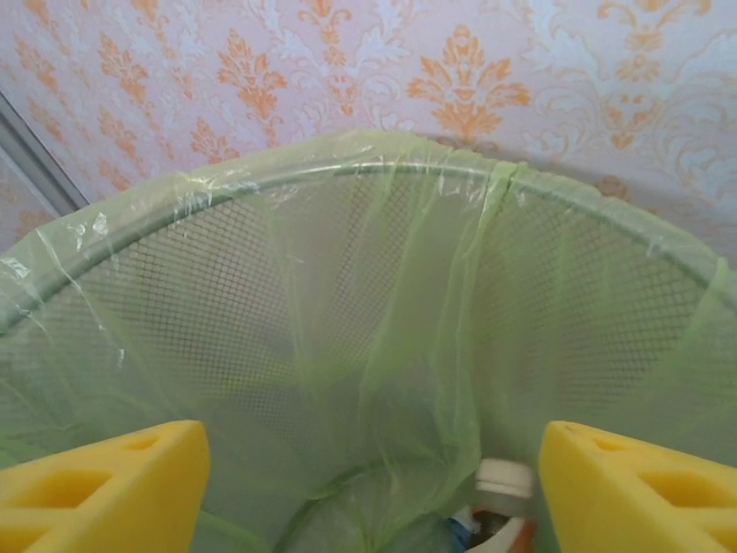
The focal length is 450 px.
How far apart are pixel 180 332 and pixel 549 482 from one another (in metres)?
0.178

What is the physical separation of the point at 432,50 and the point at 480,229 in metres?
0.091

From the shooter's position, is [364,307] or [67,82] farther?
[67,82]

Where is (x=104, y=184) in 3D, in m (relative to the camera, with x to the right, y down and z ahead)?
(-0.322, -0.105, 0.535)

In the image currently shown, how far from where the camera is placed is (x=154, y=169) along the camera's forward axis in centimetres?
43.6

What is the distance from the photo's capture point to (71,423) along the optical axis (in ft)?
0.599

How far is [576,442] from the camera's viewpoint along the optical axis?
0.079 meters

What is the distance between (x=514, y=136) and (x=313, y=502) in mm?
300

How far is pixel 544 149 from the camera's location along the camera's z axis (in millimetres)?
208

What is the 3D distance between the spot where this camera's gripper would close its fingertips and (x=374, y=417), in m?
0.216

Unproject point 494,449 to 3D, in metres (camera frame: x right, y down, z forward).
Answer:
(0.069, 0.101, 0.255)

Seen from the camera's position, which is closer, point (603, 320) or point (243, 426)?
point (603, 320)

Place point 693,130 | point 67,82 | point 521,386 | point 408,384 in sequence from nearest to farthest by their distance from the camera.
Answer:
point 693,130 < point 521,386 < point 408,384 < point 67,82

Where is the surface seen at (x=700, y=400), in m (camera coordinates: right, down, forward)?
(0.084, 0.033, 0.115)

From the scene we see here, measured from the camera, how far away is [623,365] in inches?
5.64

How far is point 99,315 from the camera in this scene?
18.5 cm

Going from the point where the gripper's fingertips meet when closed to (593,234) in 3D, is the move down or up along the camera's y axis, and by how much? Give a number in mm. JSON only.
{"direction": "up", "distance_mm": 48}

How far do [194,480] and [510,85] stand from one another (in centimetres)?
19.0

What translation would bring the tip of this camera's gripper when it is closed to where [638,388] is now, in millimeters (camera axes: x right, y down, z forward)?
(81, 1, 44)

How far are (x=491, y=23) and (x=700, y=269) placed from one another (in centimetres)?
12.5

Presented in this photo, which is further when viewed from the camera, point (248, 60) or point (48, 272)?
point (248, 60)

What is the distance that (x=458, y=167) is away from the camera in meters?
0.174

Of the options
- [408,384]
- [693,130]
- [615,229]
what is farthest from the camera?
[408,384]

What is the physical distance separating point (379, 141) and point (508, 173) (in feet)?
0.192

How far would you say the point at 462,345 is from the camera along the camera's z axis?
215mm

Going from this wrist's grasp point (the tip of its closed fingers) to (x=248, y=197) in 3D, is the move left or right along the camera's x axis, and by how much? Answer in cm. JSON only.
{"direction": "left", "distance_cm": 5.5}

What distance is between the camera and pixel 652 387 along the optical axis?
0.434ft
